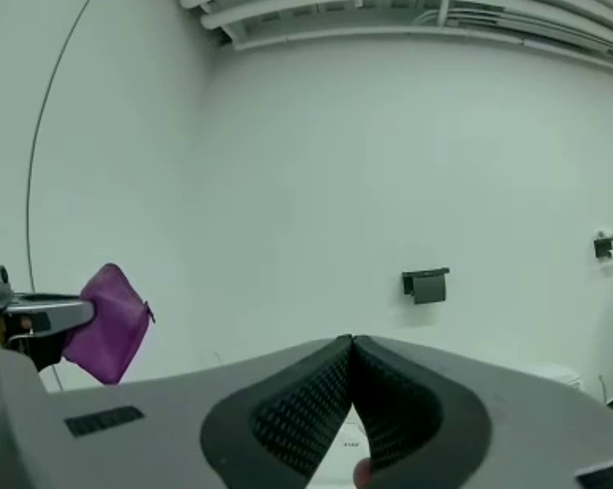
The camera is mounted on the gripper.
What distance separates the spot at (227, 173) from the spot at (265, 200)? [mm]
276 mm
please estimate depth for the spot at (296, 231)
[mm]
1096 mm
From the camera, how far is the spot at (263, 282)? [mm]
1109 mm
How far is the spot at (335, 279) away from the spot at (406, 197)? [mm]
492 mm
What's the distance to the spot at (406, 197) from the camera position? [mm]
999 mm
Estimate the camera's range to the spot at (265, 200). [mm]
1146 mm
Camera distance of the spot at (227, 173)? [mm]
1211 mm
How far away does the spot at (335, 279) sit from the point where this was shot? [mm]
1038 mm
